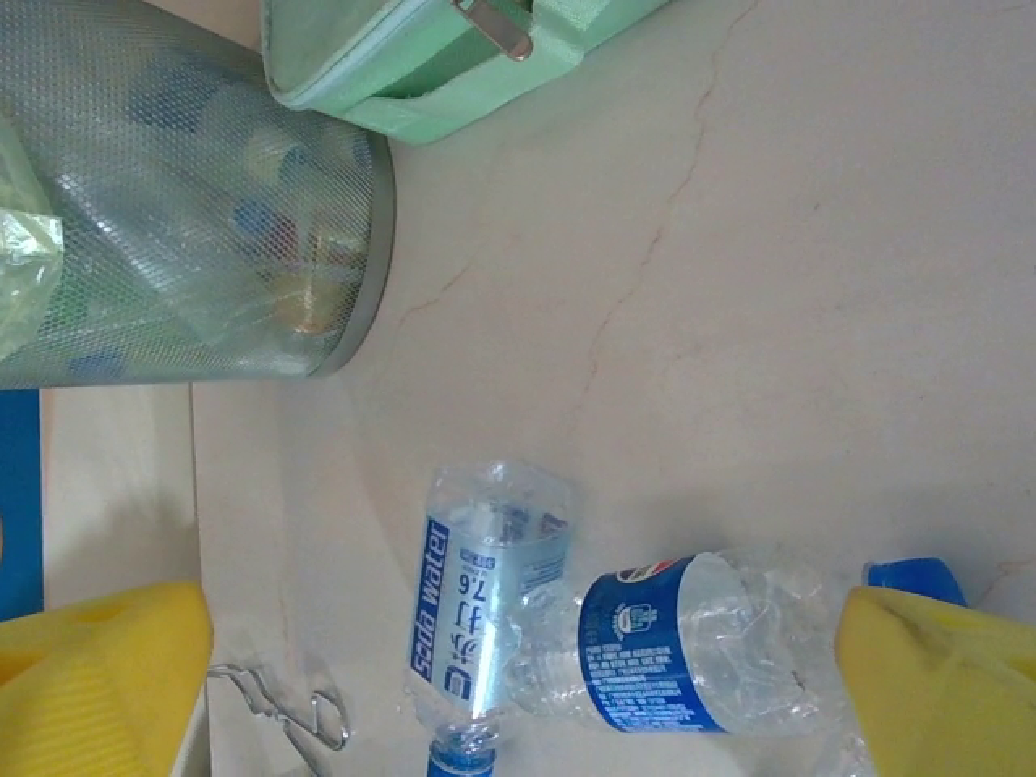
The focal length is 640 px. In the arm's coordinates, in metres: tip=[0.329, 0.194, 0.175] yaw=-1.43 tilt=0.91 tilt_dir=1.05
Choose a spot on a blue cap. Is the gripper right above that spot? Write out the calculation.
Blue cap: at (929, 578)
Going straight down, the gripper lands at: (874, 507)
Offset right in the picture ~ 0.021 m
Offset up in the picture ~ -0.015 m
Picture right, in the arm's axes = (cos(yaw), sin(yaw)) = (cos(-1.43), sin(-1.43)) = (0.140, -0.990)
Picture up, in the arm's axes = (-sin(yaw), cos(yaw)) = (0.990, 0.140)
Move = offset right * picture right + offset up * picture up = 0.021 * (0.140, -0.990) + (-0.015) * (0.990, 0.140) = (-0.012, -0.023) m
New position = tip + move = (0.329, 0.194) + (-0.012, -0.023) = (0.317, 0.171) m
Distance to move = sqrt((-0.012)**2 + (-0.023)**2) = 0.026 m
Lined up (within 0.02 m)? 0.026 >= 0.02, so no
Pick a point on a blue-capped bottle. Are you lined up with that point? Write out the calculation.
Blue-capped bottle: at (497, 525)
Going straight down, the gripper lands at: (874, 507)
Offset right in the picture ~ -0.124 m
Offset up in the picture ~ -0.016 m
Picture right, in the arm's axes = (cos(yaw), sin(yaw)) = (cos(-1.43), sin(-1.43)) = (0.140, -0.990)
Picture up, in the arm's axes = (-sin(yaw), cos(yaw)) = (0.990, 0.140)
Move = offset right * picture right + offset up * picture up = -0.124 * (0.140, -0.990) + (-0.016) * (0.990, 0.140) = (-0.033, 0.121) m
New position = tip + move = (0.329, 0.194) + (-0.033, 0.121) = (0.296, 0.315) m
Distance to move = sqrt((-0.033)**2 + 0.121**2) = 0.125 m
Lined up (within 0.02 m)? 0.125 >= 0.02, so no
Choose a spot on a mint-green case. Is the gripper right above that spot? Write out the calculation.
Mint-green case: at (411, 72)
Going straight down, the gripper lands at: (874, 507)
Offset right in the picture ~ -0.173 m
Offset up in the picture ~ 0.186 m
Picture right, in the arm's axes = (cos(yaw), sin(yaw)) = (cos(-1.43), sin(-1.43)) = (0.140, -0.990)
Picture up, in the arm's axes = (-sin(yaw), cos(yaw)) = (0.990, 0.140)
Move = offset right * picture right + offset up * picture up = -0.173 * (0.140, -0.990) + 0.186 * (0.990, 0.140) = (0.160, 0.197) m
New position = tip + move = (0.329, 0.194) + (0.160, 0.197) = (0.489, 0.391) m
Distance to move = sqrt(0.160**2 + 0.197**2) = 0.254 m
Lined up (within 0.02 m)? 0.254 >= 0.02, so no
